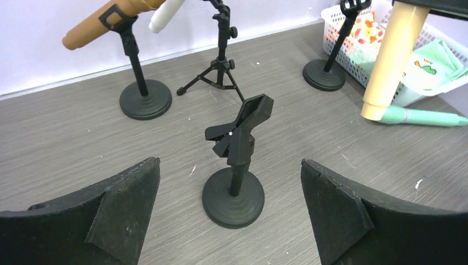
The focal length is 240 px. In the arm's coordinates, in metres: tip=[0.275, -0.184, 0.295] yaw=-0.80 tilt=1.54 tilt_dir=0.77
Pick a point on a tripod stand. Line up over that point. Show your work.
Tripod stand: at (223, 64)
Where the gripper would land: (217, 256)
Gap right in the picture ≈ -0.004 m
Gap up in the picture ≈ 0.346 m
Picture right, in the arm's axes = (cos(yaw), sin(yaw)) = (cos(-0.80), sin(-0.80)) = (0.697, -0.717)
Picture up, in the arm's axes = (-sin(yaw), cos(yaw)) = (0.717, 0.697)
Move = gap right × picture right + gap up × picture up = -0.004 × (0.697, -0.717) + 0.346 × (0.717, 0.697) = (0.245, 0.244) m
Target = tip + move = (0.275, -0.184) + (0.245, 0.244) = (0.520, 0.060) m
Distance to move = √(0.245² + 0.244²) = 0.346 m
Already lined up (within 0.02 m)? 0.346 ≥ 0.02, so no
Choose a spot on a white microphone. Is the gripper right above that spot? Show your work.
White microphone: at (164, 13)
Where the gripper would land: (217, 256)
Gap right in the picture ≈ -0.122 m
Gap up in the picture ≈ 0.384 m
Picture right, in the arm's axes = (cos(yaw), sin(yaw)) = (cos(-0.80), sin(-0.80)) = (0.697, -0.717)
Picture up, in the arm's axes = (-sin(yaw), cos(yaw)) = (0.717, 0.697)
Move = gap right × picture right + gap up × picture up = -0.122 × (0.697, -0.717) + 0.384 × (0.717, 0.697) = (0.190, 0.355) m
Target = tip + move = (0.275, -0.184) + (0.190, 0.355) = (0.465, 0.171) m
Distance to move = √(0.190² + 0.355²) = 0.403 m
Lined up (within 0.02 m)? 0.403 ≥ 0.02, so no
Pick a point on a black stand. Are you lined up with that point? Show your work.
Black stand: at (145, 96)
Where the gripper would land: (217, 256)
Gap right in the picture ≈ -0.169 m
Gap up in the picture ≈ 0.305 m
Picture right, in the arm's axes = (cos(yaw), sin(yaw)) = (cos(-0.80), sin(-0.80)) = (0.697, -0.717)
Picture up, in the arm's axes = (-sin(yaw), cos(yaw)) = (0.717, 0.697)
Move = gap right × picture right + gap up × picture up = -0.169 × (0.697, -0.717) + 0.305 × (0.717, 0.697) = (0.101, 0.334) m
Target = tip + move = (0.275, -0.184) + (0.101, 0.334) = (0.376, 0.150) m
Distance to move = √(0.101² + 0.334²) = 0.349 m
Lined up (within 0.02 m)? 0.349 ≥ 0.02, so no
